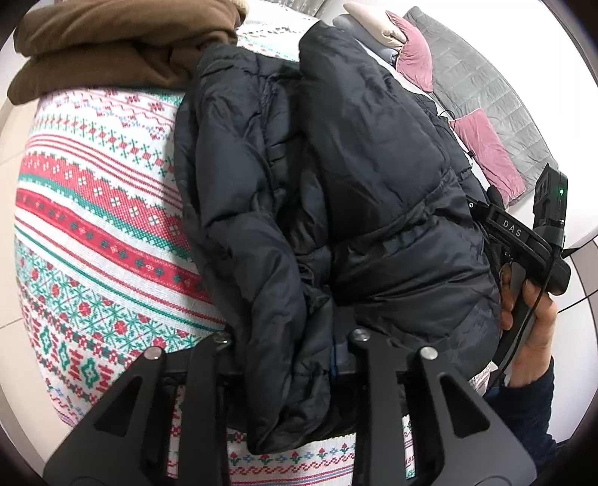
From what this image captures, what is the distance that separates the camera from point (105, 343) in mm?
83

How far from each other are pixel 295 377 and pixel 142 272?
97 mm

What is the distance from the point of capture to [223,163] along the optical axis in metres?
0.10

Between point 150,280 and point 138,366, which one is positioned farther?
point 150,280

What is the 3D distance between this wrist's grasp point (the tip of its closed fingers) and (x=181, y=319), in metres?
0.06

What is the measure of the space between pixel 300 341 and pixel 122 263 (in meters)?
0.10

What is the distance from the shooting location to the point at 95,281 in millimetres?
92

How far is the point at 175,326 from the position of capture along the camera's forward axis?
10.7 cm

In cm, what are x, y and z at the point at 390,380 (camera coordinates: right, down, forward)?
(2.9, 4.1, 5.5)

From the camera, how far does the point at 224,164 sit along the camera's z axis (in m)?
0.10

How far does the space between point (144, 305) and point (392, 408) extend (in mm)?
121

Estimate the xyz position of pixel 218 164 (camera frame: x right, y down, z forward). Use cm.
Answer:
(-3.3, -3.4, 9.5)

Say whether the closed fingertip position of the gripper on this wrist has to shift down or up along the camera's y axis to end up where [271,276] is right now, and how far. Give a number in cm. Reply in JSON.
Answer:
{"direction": "up", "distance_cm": 2.3}

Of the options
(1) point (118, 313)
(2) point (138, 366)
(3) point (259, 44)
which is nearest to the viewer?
(2) point (138, 366)

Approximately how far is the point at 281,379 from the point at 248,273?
3.8cm

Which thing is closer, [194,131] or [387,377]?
[387,377]

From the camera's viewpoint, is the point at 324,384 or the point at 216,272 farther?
the point at 216,272

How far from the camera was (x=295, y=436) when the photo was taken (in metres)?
0.06

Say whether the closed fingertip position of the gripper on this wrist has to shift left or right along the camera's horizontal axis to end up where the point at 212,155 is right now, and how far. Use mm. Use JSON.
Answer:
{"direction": "left", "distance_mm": 36}

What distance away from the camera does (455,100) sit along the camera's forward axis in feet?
3.83

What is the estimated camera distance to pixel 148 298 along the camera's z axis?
10.5cm

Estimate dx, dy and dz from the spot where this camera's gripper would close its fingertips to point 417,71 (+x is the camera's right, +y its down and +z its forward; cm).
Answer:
(82.5, -115.5, 92.3)

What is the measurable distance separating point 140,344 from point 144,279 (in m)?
0.04

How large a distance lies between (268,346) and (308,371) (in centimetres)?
1.7

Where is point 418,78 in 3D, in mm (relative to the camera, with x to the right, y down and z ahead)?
(838, -1075, 1083)

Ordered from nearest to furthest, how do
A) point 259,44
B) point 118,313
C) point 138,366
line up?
point 138,366 < point 118,313 < point 259,44

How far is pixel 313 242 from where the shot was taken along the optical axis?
11.3 centimetres
